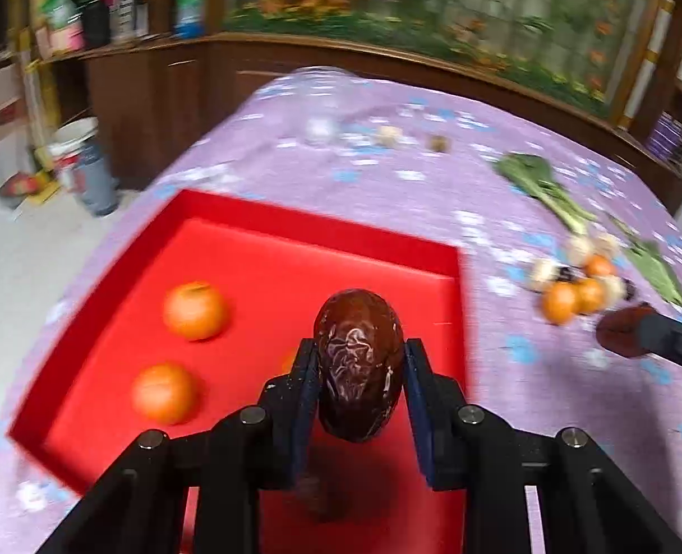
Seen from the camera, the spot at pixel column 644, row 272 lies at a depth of 31.5 cm.
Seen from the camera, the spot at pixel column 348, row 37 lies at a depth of 109.7 cm.
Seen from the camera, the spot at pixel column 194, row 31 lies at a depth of 103.5 cm.
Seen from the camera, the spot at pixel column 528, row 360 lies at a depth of 22.3 cm.
